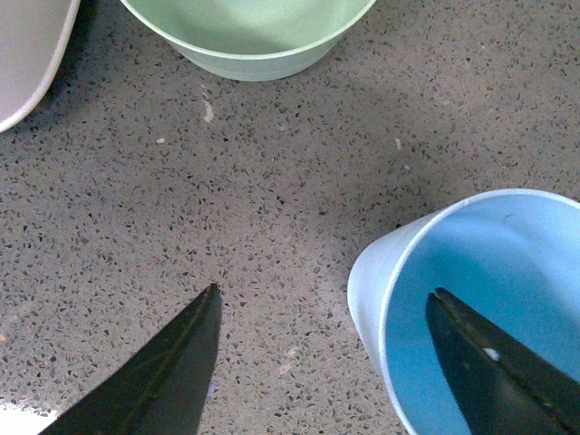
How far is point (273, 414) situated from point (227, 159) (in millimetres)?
122

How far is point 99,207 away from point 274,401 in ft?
0.401

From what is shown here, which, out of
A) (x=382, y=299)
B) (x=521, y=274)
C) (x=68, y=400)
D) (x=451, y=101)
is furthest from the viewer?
(x=451, y=101)

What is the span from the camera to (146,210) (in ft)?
0.559

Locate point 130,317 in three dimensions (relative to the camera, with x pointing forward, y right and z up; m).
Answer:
(0.166, -0.073, -0.044)

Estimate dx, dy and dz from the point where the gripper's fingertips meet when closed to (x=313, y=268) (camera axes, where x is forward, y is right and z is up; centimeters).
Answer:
(7.2, 0.2, -0.1)

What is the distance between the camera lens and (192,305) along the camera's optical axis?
0.088 meters

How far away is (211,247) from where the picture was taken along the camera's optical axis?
17.1 cm

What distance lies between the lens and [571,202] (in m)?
0.095

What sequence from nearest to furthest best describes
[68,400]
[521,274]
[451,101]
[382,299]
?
[382,299], [521,274], [68,400], [451,101]

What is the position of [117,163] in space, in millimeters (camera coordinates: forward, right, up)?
(171, -82, 28)

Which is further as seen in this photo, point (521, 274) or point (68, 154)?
point (68, 154)

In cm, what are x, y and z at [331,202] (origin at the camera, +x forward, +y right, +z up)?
(17.7, 2.0, 1.0)

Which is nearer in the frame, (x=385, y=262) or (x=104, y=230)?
(x=385, y=262)

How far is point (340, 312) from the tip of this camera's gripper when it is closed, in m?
0.076

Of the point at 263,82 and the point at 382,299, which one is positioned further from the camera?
the point at 263,82

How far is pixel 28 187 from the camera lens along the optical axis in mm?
168

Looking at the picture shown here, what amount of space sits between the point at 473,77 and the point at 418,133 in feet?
0.145

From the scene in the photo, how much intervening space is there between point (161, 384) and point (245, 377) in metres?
0.112

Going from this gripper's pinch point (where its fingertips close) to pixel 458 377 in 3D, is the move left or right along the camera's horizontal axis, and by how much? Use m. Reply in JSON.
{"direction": "right", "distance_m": 0.031}

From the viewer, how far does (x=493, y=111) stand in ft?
0.614

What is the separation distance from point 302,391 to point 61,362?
111 mm

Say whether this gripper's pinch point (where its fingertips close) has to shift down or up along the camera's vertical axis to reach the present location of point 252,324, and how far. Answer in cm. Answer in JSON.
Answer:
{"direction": "down", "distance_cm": 2.7}

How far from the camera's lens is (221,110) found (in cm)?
17.7

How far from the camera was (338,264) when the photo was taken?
6.87 inches

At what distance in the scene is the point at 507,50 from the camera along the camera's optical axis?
0.625 feet

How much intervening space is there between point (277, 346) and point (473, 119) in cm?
15.1
